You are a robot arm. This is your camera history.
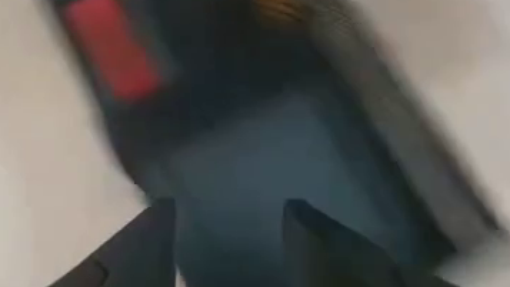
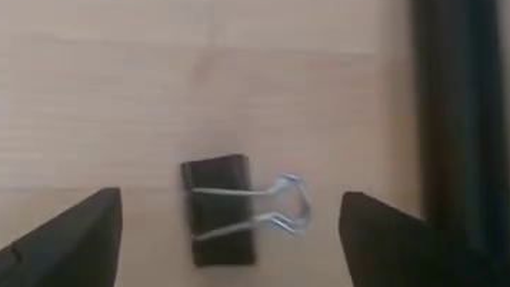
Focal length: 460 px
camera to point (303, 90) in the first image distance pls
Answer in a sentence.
The z-distance from the camera to point (303, 90) in the first image is 0.201 m.
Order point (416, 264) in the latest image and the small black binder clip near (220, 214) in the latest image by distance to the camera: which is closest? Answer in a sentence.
Of the two, point (416, 264) in the latest image and the small black binder clip near (220, 214) in the latest image, the one nearest the camera is point (416, 264) in the latest image.
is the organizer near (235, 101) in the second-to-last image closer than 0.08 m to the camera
no
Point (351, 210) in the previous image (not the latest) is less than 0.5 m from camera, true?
yes
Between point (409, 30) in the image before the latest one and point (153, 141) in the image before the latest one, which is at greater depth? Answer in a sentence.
Comparing point (409, 30) in the image before the latest one with point (153, 141) in the image before the latest one, the object at greater depth is point (409, 30) in the image before the latest one.
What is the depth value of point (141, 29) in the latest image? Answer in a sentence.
The distance from the camera to point (141, 29) in the latest image is 0.144 m.
